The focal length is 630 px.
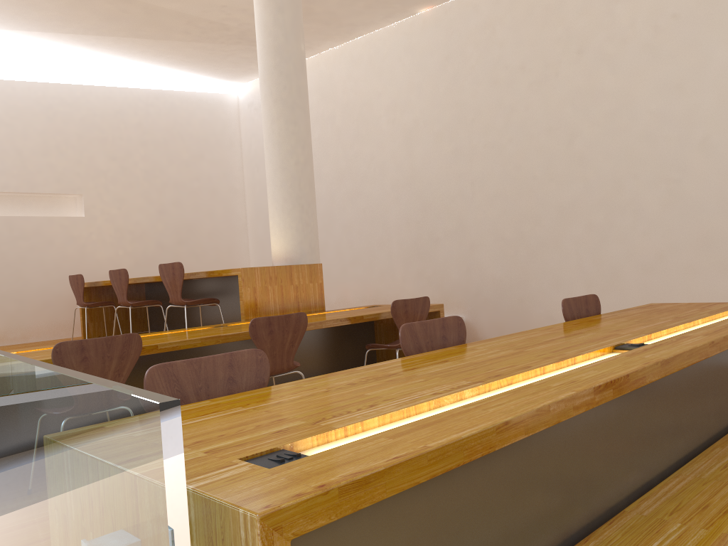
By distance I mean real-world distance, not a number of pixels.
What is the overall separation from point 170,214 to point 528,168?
4.65m

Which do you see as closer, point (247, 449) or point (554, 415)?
point (247, 449)

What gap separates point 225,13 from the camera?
20.7 ft

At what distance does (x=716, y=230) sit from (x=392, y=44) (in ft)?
12.4

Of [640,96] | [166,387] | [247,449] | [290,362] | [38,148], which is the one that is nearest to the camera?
[247,449]

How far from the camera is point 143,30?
261 inches

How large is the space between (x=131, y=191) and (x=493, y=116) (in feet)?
14.7

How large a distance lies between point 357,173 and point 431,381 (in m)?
5.78

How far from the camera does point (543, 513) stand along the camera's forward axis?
1284 mm

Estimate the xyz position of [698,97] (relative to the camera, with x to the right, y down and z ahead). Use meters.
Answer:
(2.45, -1.29, 4.62)

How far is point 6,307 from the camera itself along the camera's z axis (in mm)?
6725

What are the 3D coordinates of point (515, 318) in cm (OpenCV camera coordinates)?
(140, 42, 583)

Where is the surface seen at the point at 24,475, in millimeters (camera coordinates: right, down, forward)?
(-706, 422, 1310)

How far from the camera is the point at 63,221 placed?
7171 millimetres

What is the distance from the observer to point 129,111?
7.77m

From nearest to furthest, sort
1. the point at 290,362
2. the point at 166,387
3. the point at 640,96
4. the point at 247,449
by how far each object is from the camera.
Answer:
the point at 247,449 < the point at 166,387 < the point at 290,362 < the point at 640,96

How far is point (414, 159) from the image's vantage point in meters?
6.61

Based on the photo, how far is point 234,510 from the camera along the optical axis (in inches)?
32.9

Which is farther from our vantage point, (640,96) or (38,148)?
(38,148)

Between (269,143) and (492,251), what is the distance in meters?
2.29

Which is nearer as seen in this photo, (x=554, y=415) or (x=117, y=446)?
(x=117, y=446)

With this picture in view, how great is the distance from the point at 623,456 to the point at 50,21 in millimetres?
6714

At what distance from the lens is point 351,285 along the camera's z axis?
24.3 ft
